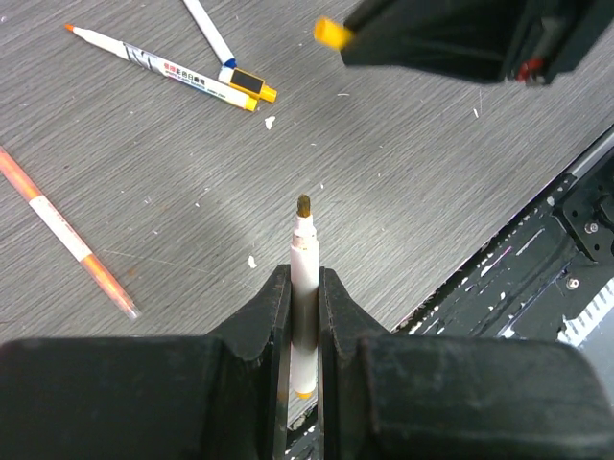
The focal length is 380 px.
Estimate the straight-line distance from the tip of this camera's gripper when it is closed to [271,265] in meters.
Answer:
0.136

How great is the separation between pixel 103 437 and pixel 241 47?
29.8 cm

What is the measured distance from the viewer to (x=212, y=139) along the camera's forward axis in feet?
0.901

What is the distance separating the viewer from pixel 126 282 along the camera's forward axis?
10.14 inches

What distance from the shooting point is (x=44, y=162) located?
0.247 metres

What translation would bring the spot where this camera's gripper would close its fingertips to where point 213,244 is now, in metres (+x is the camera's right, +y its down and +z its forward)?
(-0.066, -0.007, 0.123)

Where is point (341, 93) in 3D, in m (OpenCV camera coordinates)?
(0.027, -0.111, 0.301)

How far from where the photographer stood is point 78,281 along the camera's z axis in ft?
0.820

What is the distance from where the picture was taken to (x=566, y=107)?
14.06 inches

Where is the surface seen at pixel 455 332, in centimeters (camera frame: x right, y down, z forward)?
(12.6, 8.6, 31.9)

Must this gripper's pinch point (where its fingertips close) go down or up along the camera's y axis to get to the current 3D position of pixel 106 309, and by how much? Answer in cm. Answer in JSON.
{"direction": "down", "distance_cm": 3.6}

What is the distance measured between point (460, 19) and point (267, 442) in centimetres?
17.4

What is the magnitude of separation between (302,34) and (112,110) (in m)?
0.154

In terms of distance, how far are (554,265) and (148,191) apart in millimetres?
356

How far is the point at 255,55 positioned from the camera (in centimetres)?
28.4

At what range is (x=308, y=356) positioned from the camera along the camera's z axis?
0.453ft

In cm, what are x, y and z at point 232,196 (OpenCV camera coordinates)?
(-5.5, -2.6, 27.7)

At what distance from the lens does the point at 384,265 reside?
30.6 centimetres

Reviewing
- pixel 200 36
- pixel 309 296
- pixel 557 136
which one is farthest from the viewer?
pixel 557 136

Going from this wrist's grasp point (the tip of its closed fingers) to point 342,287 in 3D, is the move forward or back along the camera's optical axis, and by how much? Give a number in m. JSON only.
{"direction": "back", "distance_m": 0.030}

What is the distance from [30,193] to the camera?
0.240 metres

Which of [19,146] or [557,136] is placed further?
[557,136]

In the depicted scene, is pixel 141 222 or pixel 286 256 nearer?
pixel 141 222

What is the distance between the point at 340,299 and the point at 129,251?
20.2 centimetres

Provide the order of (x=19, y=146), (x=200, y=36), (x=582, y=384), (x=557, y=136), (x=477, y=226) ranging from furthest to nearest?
1. (x=557, y=136)
2. (x=477, y=226)
3. (x=200, y=36)
4. (x=19, y=146)
5. (x=582, y=384)

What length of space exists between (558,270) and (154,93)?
0.376m
